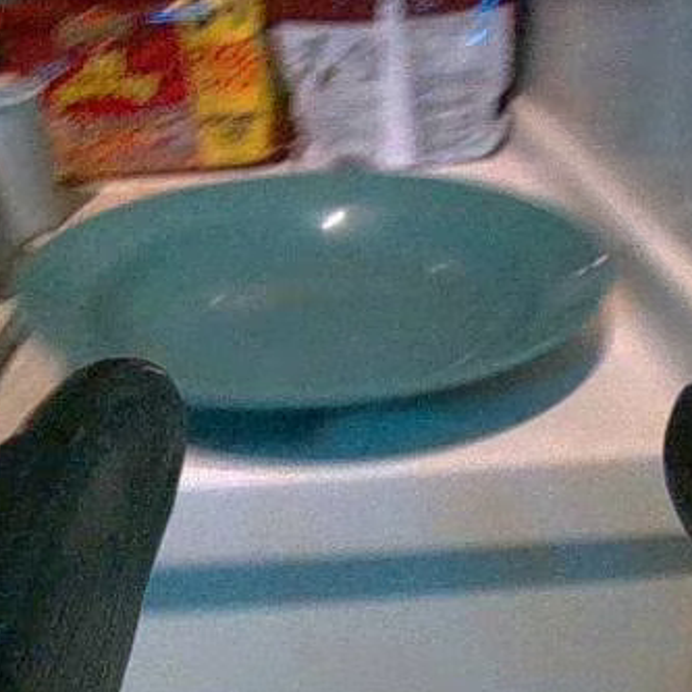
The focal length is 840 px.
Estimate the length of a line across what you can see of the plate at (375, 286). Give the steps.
Physical size: about 21.6 cm
Opposite edges: (20, 308), (609, 272)
Apparent size = sqrt((609 - 20)^2 + (308 - 272)^2) = 590 px
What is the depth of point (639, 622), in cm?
31.9
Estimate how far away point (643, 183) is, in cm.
34.6
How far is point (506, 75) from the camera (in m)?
0.540
